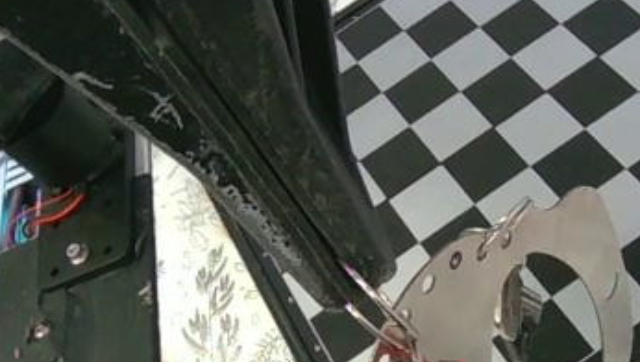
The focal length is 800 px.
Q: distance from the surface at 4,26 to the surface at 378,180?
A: about 34.2 centimetres
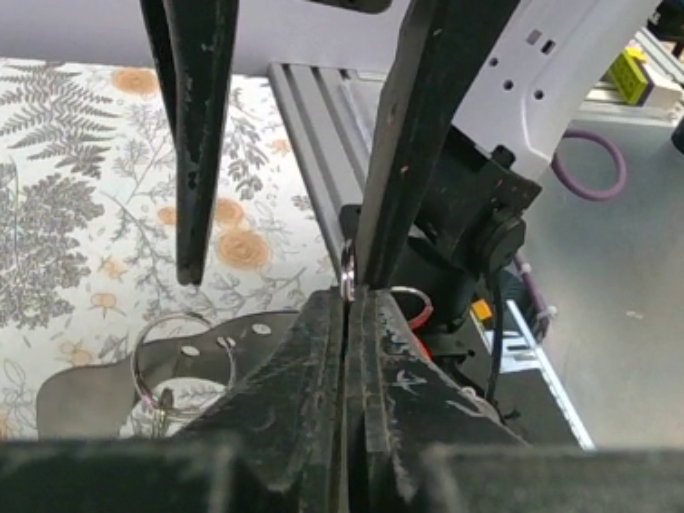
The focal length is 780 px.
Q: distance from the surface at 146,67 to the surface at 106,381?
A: about 37.2 centimetres
